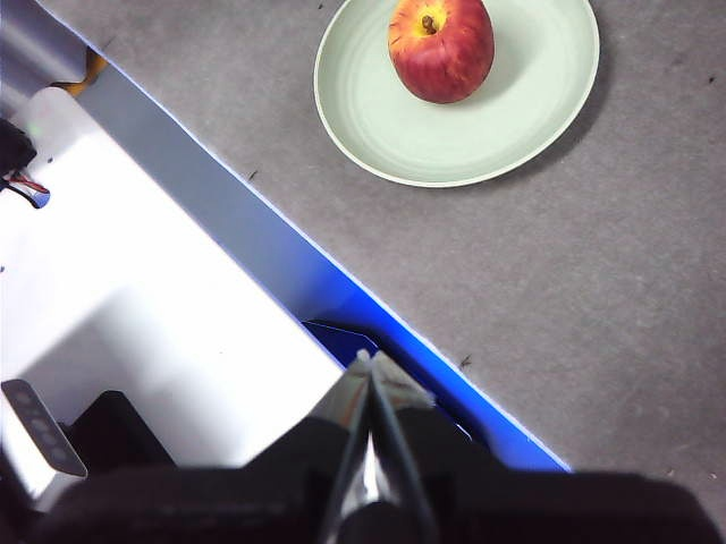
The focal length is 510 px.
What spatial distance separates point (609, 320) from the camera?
317mm

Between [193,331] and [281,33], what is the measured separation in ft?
0.863

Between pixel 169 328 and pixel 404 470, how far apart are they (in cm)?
34.3

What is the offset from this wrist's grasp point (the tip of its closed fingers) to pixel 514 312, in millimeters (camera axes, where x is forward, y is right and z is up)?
(199, 93, -1)

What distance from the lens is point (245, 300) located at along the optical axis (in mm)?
380

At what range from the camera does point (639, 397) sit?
0.302 metres

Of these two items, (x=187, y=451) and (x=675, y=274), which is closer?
(x=675, y=274)

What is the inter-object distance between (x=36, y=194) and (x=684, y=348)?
1.687ft

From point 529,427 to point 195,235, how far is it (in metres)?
0.283

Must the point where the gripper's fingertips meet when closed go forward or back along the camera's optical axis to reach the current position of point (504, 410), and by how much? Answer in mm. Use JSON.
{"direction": "forward", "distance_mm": 185}

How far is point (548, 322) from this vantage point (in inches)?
12.84

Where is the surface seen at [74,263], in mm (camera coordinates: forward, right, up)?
(428, -248, 6)

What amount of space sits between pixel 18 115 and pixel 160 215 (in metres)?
0.211

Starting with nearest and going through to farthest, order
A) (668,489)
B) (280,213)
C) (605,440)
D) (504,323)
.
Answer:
(668,489) < (605,440) < (504,323) < (280,213)

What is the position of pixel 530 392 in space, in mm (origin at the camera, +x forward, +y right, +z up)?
(318, 98, -76)

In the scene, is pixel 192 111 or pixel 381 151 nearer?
pixel 381 151

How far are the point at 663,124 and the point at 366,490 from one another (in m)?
0.327

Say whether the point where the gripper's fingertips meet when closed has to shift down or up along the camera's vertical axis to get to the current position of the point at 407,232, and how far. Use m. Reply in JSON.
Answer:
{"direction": "up", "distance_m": 0.053}

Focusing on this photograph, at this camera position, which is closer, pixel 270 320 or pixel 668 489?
pixel 668 489

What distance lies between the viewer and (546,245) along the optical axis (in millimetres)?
339

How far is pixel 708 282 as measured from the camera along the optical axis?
0.309m

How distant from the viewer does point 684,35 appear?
353 mm

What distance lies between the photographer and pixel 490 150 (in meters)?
0.362

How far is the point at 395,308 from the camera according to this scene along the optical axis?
1.159ft

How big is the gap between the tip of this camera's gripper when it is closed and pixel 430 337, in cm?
21.3

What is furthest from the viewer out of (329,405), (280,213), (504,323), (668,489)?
(280,213)

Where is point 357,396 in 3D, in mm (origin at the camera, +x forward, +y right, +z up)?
(106, -3, -26)
